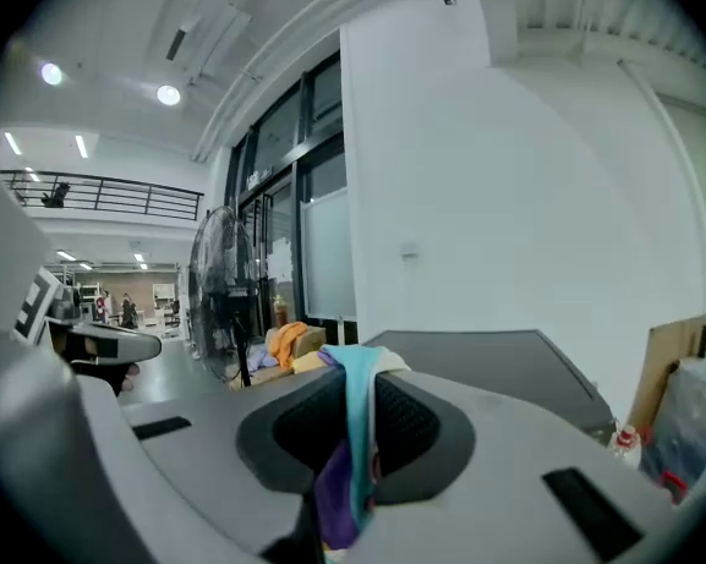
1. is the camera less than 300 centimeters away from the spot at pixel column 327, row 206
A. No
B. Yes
B. Yes
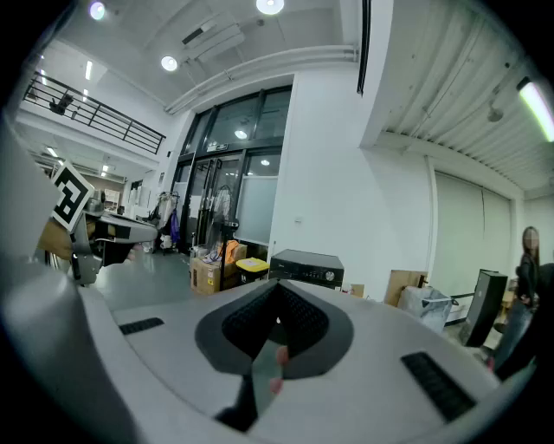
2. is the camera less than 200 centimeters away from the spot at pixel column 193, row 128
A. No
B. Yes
A. No
